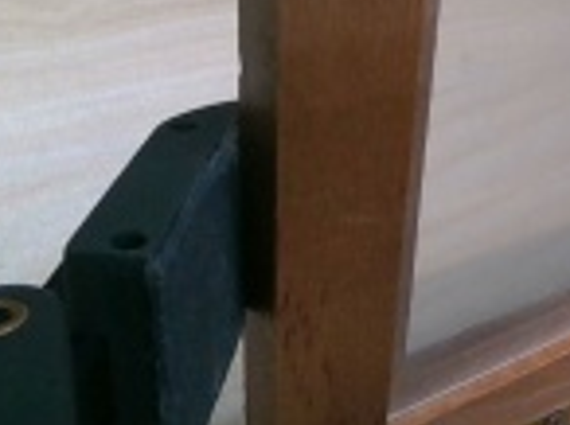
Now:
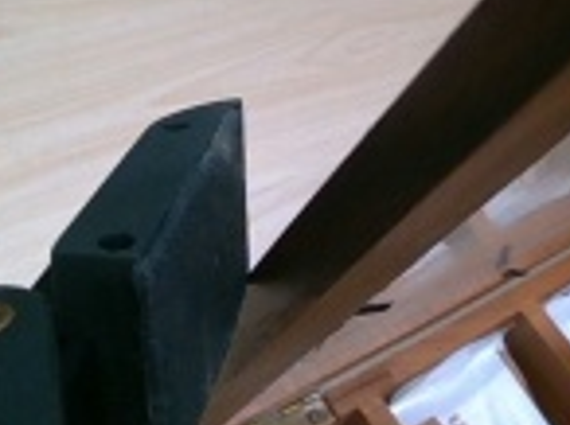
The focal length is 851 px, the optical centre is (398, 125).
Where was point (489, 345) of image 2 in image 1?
out of view
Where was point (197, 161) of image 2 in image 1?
on the gripper
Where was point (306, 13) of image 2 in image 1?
out of view
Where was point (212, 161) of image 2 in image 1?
on the gripper
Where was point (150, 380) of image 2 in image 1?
on the gripper
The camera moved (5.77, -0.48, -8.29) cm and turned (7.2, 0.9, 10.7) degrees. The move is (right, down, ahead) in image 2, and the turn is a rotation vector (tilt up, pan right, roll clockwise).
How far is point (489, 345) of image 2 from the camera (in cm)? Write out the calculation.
Same point in image 1: out of view, so can't triangulate
Depth ≈ 25.5 cm
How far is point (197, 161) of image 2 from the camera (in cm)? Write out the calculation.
Same point in image 1: it moves with the camera, so can't triangulate
Depth ≈ 8.0 cm
